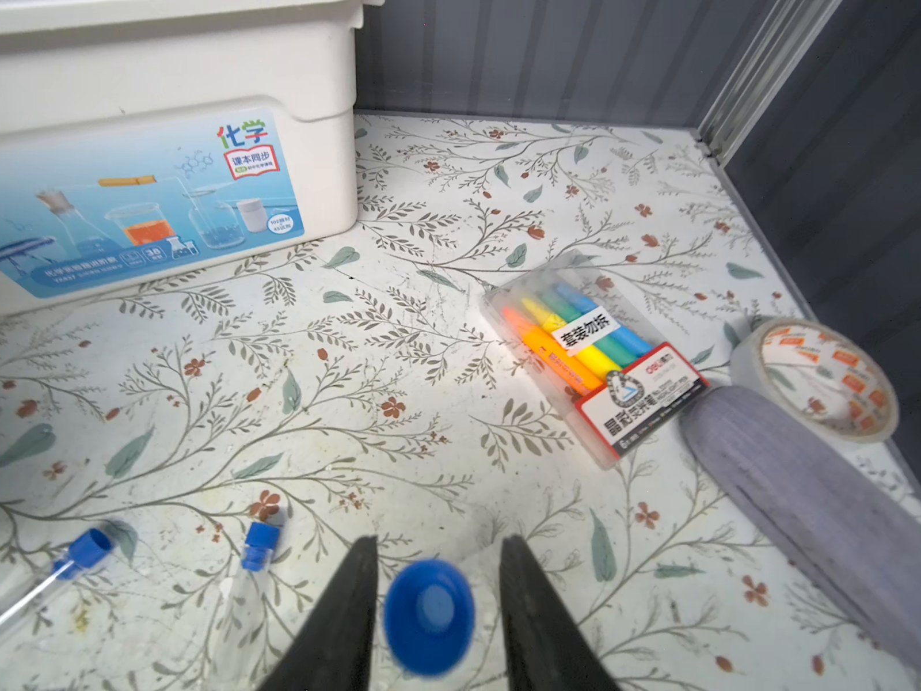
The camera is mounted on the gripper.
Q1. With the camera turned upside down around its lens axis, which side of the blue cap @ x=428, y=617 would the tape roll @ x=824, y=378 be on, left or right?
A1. left

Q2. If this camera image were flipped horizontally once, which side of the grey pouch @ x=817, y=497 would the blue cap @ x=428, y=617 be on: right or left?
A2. right

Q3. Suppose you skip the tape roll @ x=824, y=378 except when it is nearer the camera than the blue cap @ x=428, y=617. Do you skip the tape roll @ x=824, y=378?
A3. yes

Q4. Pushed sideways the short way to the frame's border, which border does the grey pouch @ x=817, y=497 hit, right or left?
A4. right

